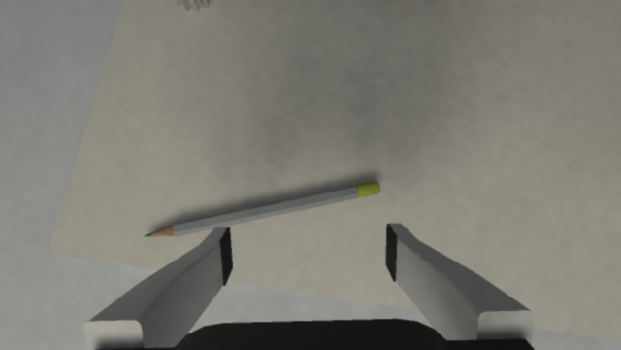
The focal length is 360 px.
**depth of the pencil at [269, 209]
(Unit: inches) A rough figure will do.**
about 8 in

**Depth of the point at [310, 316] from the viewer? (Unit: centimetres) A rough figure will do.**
about 20 cm

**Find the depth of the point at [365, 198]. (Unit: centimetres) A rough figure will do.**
about 22 cm

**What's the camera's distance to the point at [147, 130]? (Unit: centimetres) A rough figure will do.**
about 22 cm

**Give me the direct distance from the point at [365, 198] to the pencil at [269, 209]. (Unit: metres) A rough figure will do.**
about 0.06 m

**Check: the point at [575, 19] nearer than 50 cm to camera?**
yes

